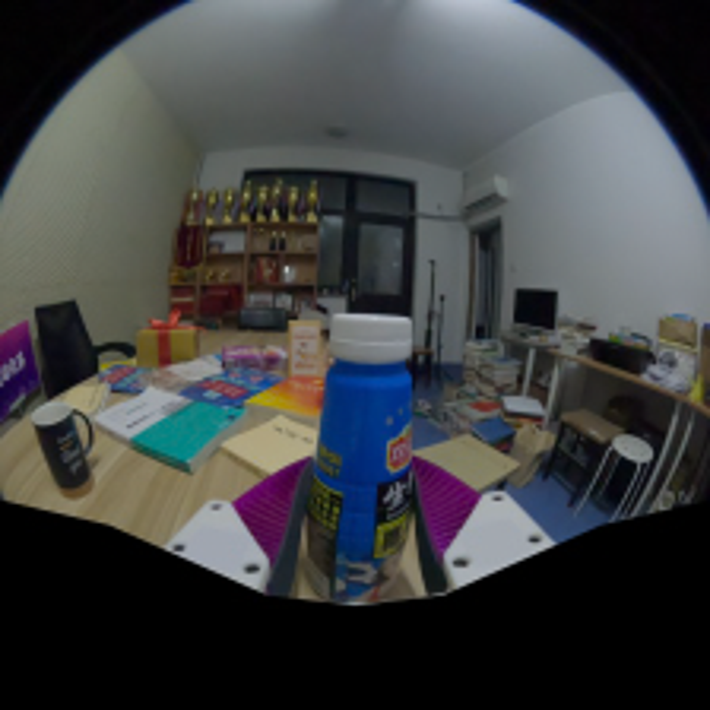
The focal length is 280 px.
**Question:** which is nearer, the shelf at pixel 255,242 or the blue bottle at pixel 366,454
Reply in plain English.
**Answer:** The blue bottle is in front.

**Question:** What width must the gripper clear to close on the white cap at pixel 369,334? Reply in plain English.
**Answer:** Approximately 1.9 cm.

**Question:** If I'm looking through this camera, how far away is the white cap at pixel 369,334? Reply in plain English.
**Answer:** It's 11.0 cm away.

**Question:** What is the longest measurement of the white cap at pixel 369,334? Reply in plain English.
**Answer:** That's around 3.3 cm.

